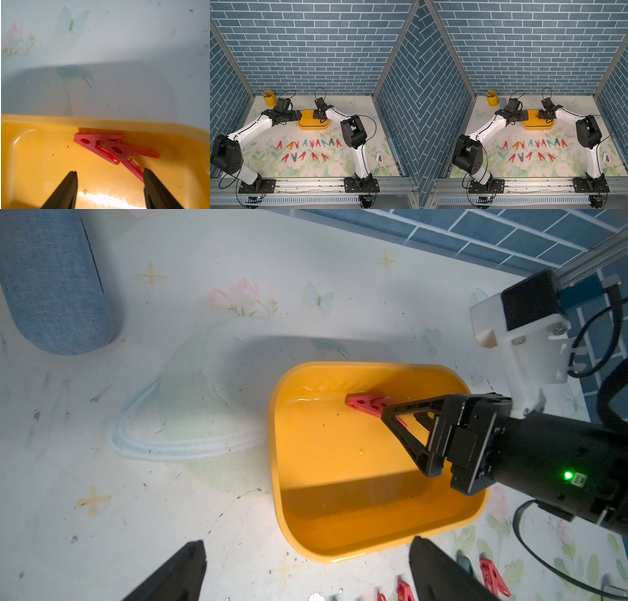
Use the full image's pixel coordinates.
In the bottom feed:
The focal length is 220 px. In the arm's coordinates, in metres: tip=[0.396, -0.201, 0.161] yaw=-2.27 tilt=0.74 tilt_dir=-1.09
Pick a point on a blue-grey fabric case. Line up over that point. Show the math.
Blue-grey fabric case: pixel (50, 277)
Spot straight below the gripper: (272, 508)
Error right in the picture ≈ -0.180 m
Error up in the picture ≈ 0.174 m
Picture right, in the arm's axes = (cos(yaw), sin(yaw)) = (cos(-2.27), sin(-2.27)) = (-0.644, -0.765)
Picture up, in the arm's axes = (-sin(yaw), cos(yaw)) = (0.765, -0.644)
Move = error right * picture right + error up * picture up = -0.180 * (-0.644, -0.765) + 0.174 * (0.765, -0.644) = (0.249, 0.026) m
Goal = tip + move = (0.396, -0.201) + (0.249, 0.026) = (0.645, -0.175) m
Distance to move = sqrt(0.249^2 + 0.026^2) = 0.250 m
Lined up to begin with (within 0.02 m)? 0.250 >= 0.02, so no
